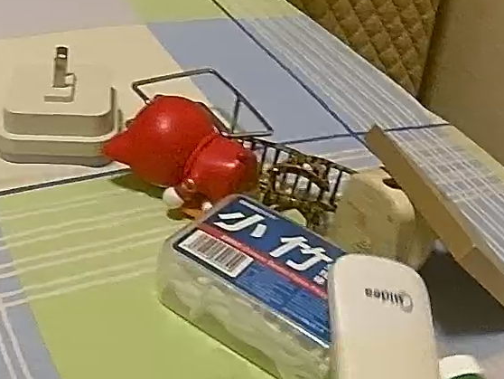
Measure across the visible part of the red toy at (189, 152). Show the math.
Actual size ≈ 4.1 cm
Edge pixels: (158, 184), (217, 124)
Size in the image = sqrt((217 - 158)^2 + (184 - 124)^2) = 84 px
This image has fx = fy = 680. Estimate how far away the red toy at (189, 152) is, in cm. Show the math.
Distance from the camera = focal length * actual size / size in the image = 680 * 4.1 / 84 = 33.2 cm
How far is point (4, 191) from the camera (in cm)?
31.9
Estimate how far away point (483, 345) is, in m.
0.284
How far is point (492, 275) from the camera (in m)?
0.260
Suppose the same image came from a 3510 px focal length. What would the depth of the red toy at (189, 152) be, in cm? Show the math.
Distance from the camera = focal length * actual size / size in the image = 3510 * 4.1 / 84 = 171.3 cm
